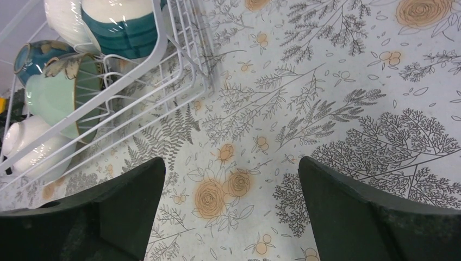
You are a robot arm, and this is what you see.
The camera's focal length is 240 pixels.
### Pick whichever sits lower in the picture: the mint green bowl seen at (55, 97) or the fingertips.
In the picture, the fingertips appear lower than the mint green bowl seen at (55, 97).

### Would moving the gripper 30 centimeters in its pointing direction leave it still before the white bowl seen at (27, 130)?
no

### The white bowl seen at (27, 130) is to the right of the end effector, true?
no

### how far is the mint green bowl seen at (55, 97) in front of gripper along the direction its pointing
The mint green bowl seen at (55, 97) is 11.8 centimeters ahead.

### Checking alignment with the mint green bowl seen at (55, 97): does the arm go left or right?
The mint green bowl seen at (55, 97)? left.

